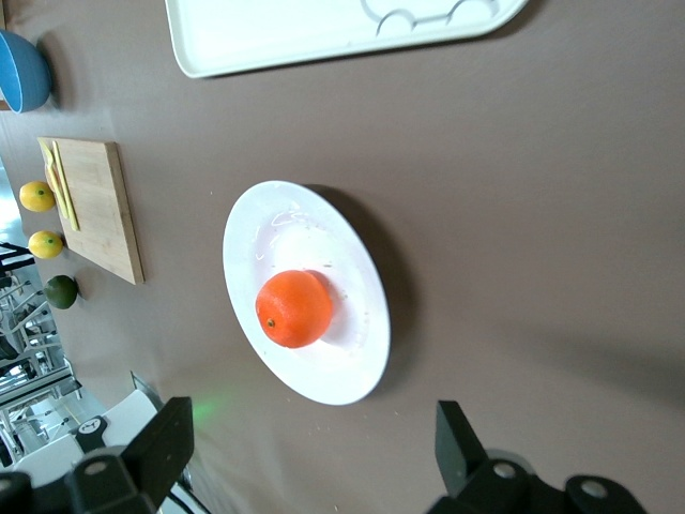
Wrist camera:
Tell which is farther away: pixel (x=606, y=422) or the orange at (x=294, y=308).
the orange at (x=294, y=308)
How much distance lies between the orange at (x=294, y=308) and pixel (x=237, y=324), point to point?
about 8.4 inches
how far away is pixel (x=209, y=229) from the camera in this shot
about 20.7 inches
How much distance separates the camera from pixel (x=237, y=324)?
about 21.6 inches
need distance pixel (x=303, y=109) to pixel (x=345, y=301)
about 6.9 inches
Next: pixel (x=63, y=25) or pixel (x=345, y=301), which is closer to the camera?
pixel (x=345, y=301)
Would you say pixel (x=303, y=109) sits under 32 inches away from the camera? (Y/N)
Y
